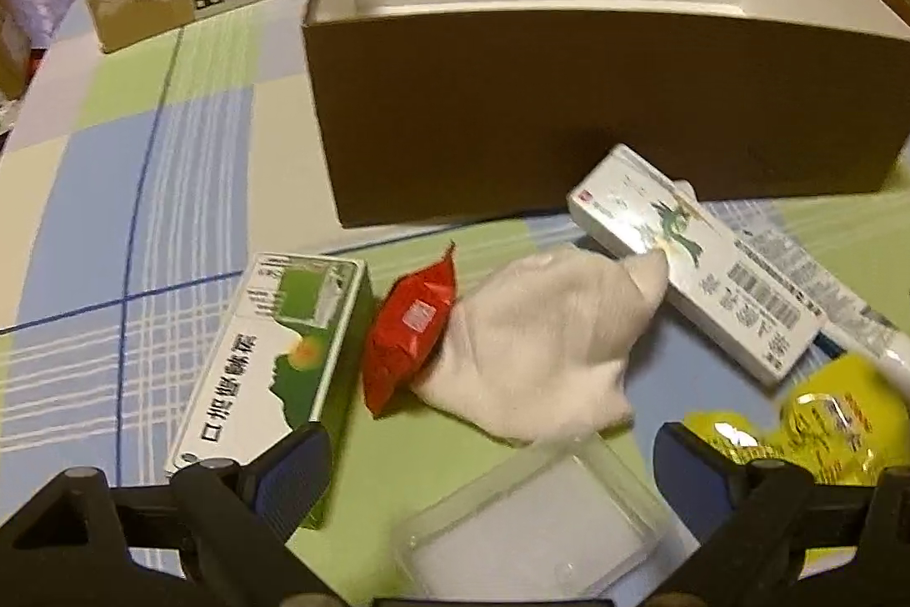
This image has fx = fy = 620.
Suppose the photo fades out column by column, beginning on the left. Is the long white carton at x=693, y=260 gone before the middle of the picture? no
Left or right: which direction should I push the brown open box at x=618, y=109 to widen its gap from the photo's centre line? right
